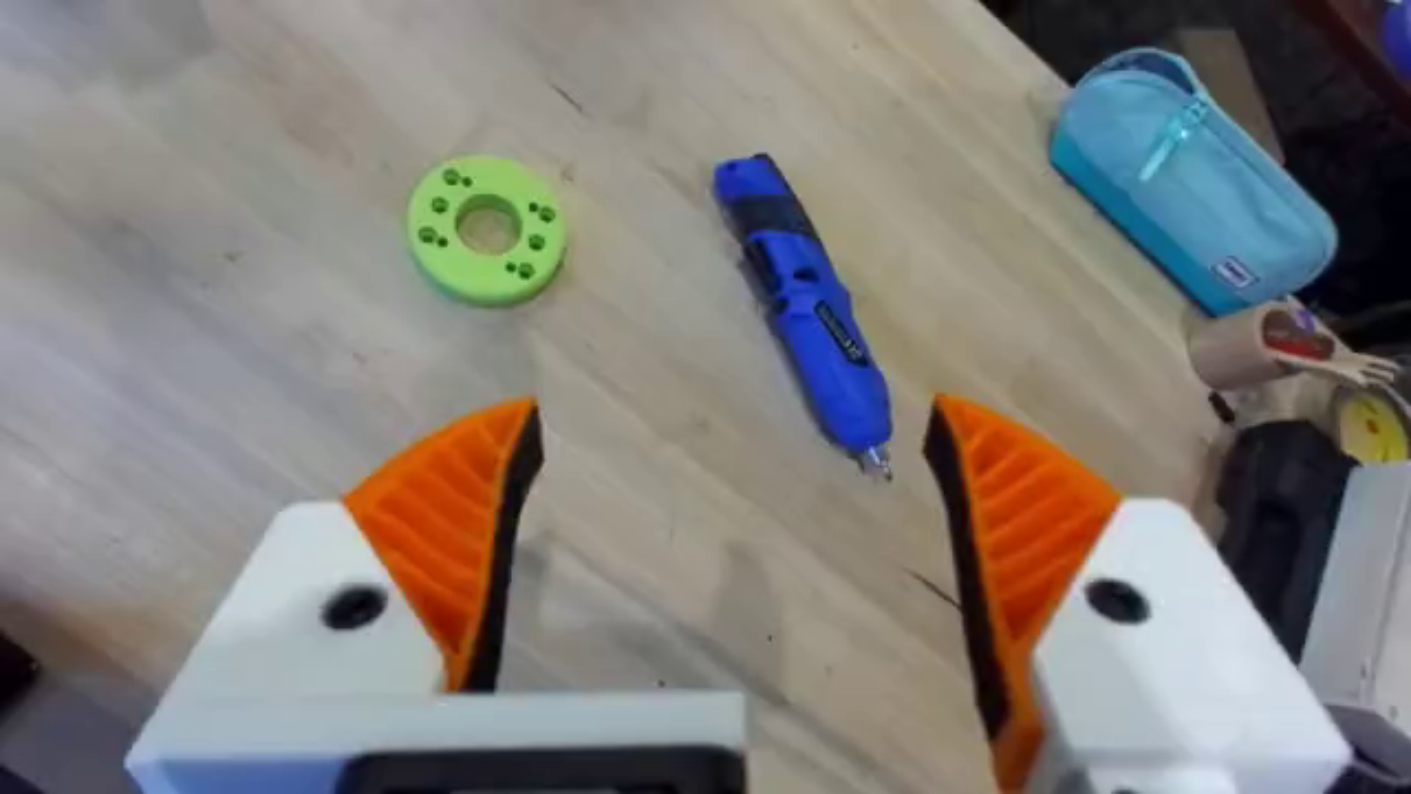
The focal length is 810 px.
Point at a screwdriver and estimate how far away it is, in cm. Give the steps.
Position in the image: (803, 309)
Endpoints: (743, 159), (878, 471)
Apparent span = sqrt((878 - 743)^2 + (471 - 159)^2) = 340 px
Actual span: about 22.0 cm
Distance = focal length * actual span / apparent span = 810 * 22.0 / 340 = 52.4 cm
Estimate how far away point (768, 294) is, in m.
0.52
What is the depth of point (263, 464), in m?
0.42
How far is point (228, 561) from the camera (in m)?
0.40
